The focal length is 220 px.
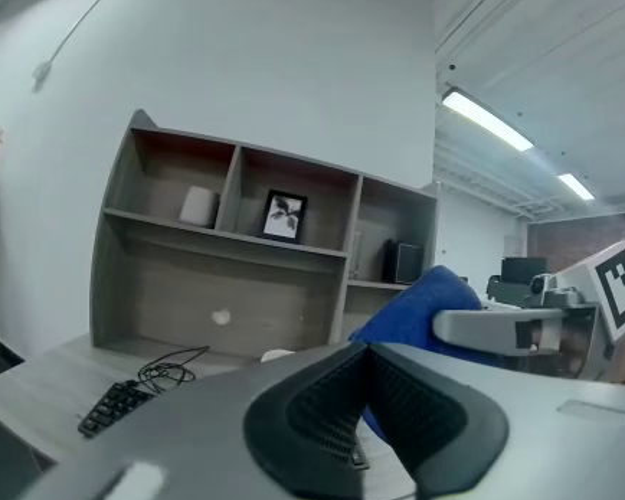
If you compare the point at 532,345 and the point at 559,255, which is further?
the point at 559,255

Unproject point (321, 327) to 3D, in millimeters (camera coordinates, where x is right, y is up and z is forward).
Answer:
(23, -239, 653)

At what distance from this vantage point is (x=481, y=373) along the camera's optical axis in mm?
56

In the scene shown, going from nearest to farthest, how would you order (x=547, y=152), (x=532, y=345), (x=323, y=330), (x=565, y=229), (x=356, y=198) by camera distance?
(x=532, y=345)
(x=356, y=198)
(x=323, y=330)
(x=547, y=152)
(x=565, y=229)

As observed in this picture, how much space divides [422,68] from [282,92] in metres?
0.702

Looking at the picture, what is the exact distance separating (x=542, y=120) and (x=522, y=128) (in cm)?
28.7

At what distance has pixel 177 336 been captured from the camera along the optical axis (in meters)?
0.598

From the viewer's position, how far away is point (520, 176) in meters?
2.476

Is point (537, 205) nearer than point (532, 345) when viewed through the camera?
No

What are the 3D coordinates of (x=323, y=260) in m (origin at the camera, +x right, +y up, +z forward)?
(0.031, -0.030, 0.638)

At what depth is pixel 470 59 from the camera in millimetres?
1183

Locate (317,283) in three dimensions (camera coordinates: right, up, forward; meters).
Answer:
(0.014, -0.100, 0.653)

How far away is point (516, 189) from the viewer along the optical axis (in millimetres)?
2721

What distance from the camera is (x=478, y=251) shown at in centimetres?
357.1

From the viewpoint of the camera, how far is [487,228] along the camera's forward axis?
3.620 metres

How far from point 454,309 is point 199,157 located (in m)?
0.712

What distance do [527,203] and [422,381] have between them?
5546mm

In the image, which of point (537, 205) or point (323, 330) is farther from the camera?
point (537, 205)

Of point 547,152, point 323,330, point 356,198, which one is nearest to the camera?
point 356,198

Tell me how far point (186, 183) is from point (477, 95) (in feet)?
8.668

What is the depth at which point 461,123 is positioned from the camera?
6.572ft

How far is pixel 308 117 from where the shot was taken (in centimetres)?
67.2

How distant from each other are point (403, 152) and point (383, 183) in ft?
0.951
